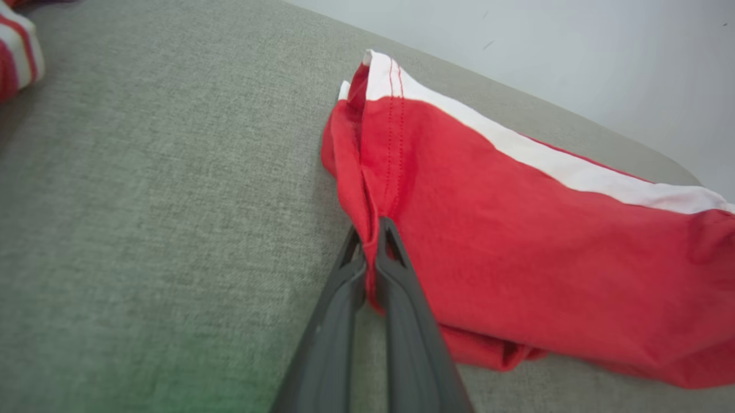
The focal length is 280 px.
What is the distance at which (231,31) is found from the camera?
0.596 feet

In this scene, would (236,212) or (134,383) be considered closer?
(134,383)

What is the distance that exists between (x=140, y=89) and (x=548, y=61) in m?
0.595

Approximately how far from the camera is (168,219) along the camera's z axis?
0.097 meters

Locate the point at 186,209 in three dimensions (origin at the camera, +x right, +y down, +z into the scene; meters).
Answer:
(-0.065, 0.004, 0.101)

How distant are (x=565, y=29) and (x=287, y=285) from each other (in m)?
0.586

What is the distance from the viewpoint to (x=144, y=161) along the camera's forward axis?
10.5cm

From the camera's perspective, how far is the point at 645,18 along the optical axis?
428 millimetres

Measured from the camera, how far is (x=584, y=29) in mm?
444

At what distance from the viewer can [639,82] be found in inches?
20.26

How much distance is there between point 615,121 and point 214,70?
0.768m

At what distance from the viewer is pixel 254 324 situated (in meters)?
0.089

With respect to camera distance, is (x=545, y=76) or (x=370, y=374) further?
(x=545, y=76)

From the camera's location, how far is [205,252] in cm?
9.5

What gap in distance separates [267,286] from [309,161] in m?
0.061

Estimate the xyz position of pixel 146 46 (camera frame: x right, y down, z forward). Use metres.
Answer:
(-0.115, -0.080, 0.143)

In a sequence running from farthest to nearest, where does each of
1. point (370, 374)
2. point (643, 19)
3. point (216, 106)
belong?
point (643, 19)
point (216, 106)
point (370, 374)
